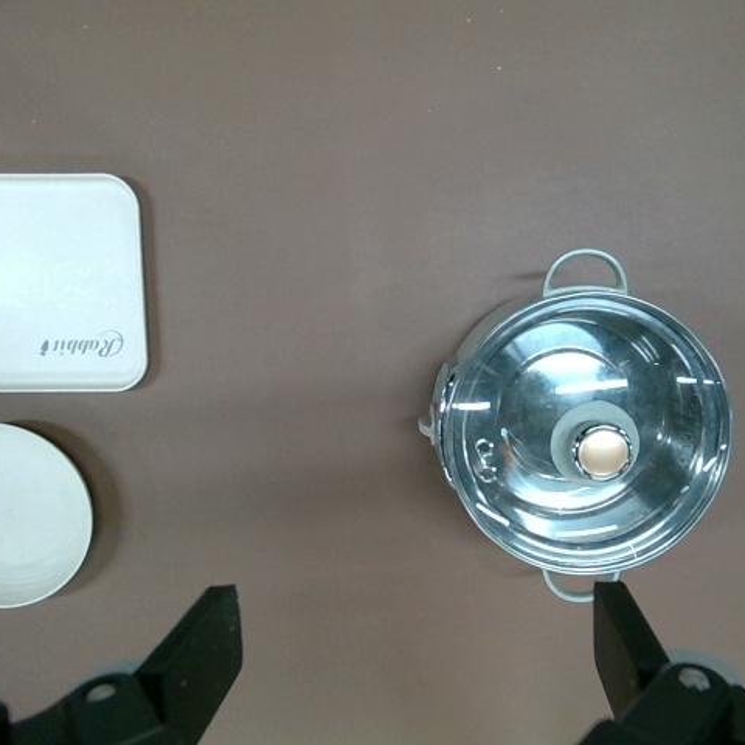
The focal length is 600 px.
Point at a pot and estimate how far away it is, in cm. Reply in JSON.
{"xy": [587, 452], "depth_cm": 45.7}
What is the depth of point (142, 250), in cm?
61.6
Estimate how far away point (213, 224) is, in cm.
61.4
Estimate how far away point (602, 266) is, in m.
0.621
